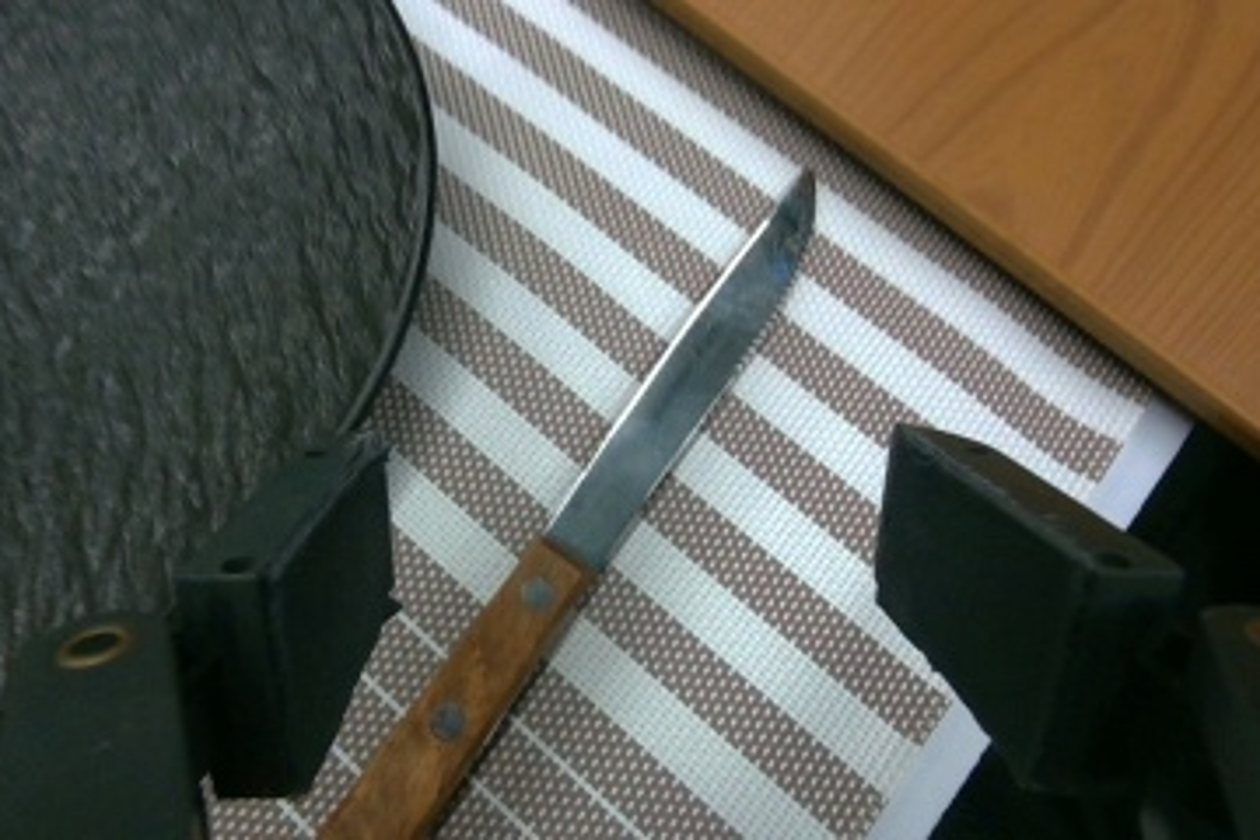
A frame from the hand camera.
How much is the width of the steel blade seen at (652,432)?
It measures about 0.015 meters.
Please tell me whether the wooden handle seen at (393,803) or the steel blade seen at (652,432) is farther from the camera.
The steel blade sits farther back.
